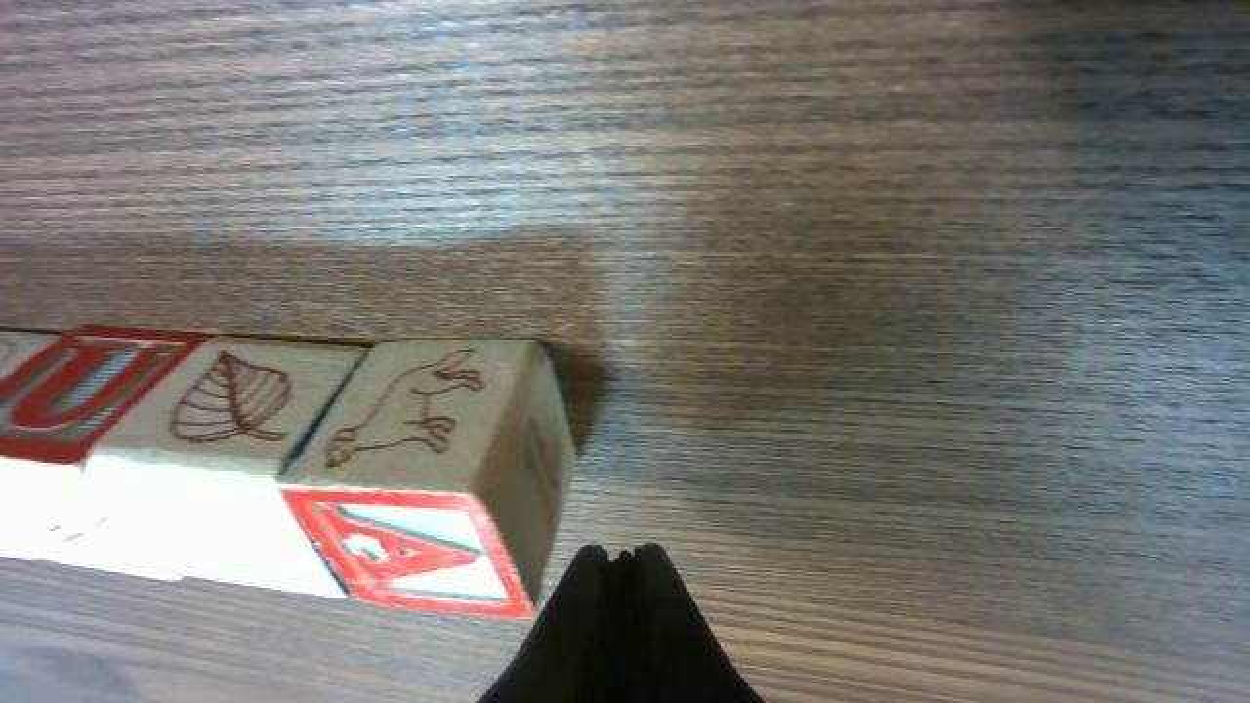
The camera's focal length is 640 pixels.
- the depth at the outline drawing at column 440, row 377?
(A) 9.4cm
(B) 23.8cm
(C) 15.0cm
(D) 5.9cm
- (A) 9.4cm
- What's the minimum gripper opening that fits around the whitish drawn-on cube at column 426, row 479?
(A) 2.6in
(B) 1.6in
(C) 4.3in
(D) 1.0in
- (B) 1.6in
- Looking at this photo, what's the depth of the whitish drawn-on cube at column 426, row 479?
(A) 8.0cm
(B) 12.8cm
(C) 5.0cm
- (A) 8.0cm
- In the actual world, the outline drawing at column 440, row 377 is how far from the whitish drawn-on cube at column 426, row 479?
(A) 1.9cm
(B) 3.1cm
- (A) 1.9cm
